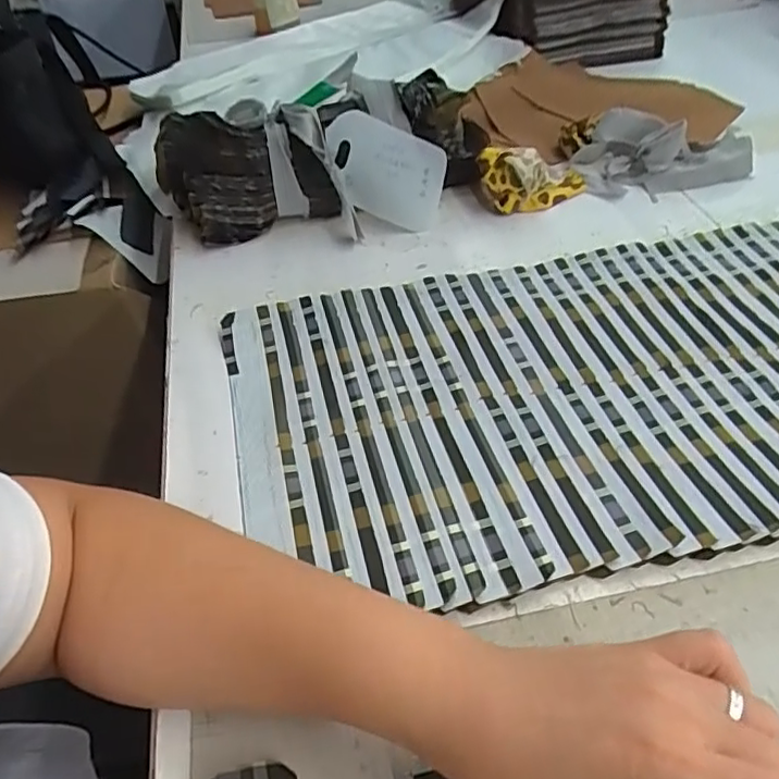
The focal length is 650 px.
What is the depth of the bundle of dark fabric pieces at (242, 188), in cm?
56.3
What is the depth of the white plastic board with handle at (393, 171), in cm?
54.2
